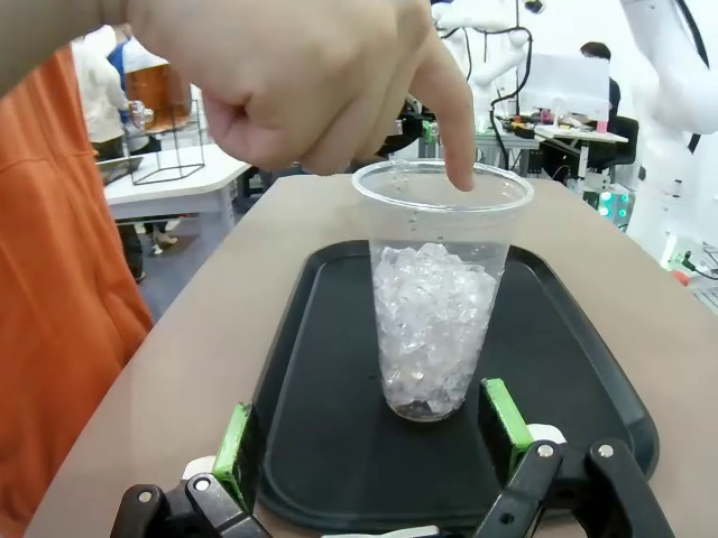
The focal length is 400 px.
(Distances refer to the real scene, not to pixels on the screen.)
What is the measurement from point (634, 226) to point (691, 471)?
0.629 metres

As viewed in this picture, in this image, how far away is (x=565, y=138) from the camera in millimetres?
2278

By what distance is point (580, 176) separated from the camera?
7.489ft

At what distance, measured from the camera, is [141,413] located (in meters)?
0.250

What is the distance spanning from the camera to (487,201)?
0.220m

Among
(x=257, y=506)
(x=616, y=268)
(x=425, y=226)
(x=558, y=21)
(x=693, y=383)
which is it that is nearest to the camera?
(x=425, y=226)

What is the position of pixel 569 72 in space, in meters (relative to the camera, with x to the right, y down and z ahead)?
(1.145, -1.258, 1.892)

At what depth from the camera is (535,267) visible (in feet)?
1.387

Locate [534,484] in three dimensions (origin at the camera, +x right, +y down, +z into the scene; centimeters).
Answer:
(4.0, 4.7, 8.5)

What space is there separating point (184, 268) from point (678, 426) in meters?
2.640

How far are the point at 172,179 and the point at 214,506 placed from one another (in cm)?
87.6

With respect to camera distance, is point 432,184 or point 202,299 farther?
point 202,299

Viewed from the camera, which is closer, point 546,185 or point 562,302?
point 562,302

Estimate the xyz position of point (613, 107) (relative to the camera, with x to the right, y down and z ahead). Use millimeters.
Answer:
(1847, -1400, 2465)

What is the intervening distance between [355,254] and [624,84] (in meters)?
4.004

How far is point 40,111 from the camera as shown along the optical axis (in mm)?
232

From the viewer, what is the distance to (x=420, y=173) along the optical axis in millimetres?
231

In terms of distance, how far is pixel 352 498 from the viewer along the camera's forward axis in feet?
0.665

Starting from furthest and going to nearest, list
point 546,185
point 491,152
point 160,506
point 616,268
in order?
point 491,152 > point 546,185 > point 616,268 > point 160,506

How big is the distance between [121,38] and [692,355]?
290.1 centimetres

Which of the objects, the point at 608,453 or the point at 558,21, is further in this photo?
the point at 558,21

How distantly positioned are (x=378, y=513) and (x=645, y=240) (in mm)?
727

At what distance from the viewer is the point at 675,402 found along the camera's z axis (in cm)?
24.6
